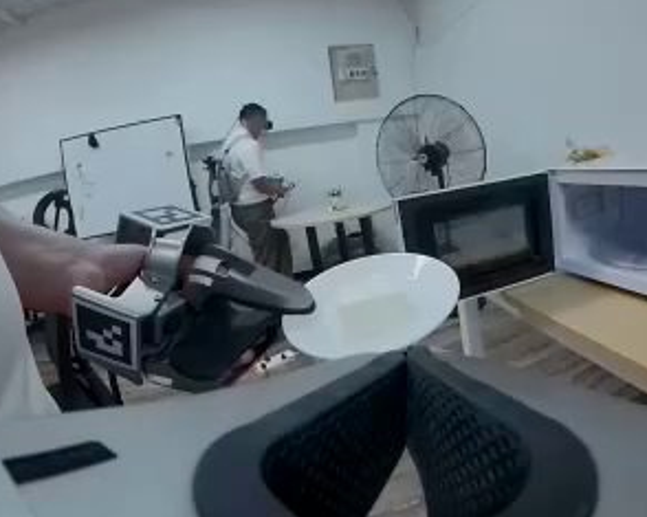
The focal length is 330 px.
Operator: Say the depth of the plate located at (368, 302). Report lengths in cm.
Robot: roughly 29.5 cm
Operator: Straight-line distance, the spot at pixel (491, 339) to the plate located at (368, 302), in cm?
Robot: roughly 160.5 cm
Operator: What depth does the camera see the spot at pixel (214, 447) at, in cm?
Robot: roughly 6.6 cm
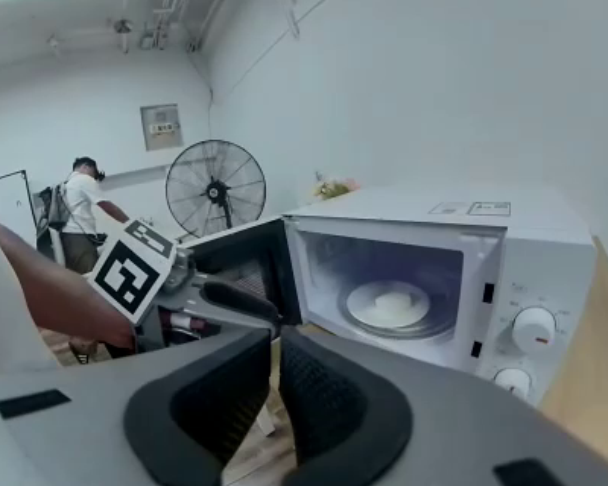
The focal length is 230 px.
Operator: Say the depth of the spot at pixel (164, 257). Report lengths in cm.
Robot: roughly 19.4 cm
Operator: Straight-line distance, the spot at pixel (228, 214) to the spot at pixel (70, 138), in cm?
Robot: roughly 202.1 cm
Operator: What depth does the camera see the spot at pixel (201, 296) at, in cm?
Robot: roughly 23.1 cm
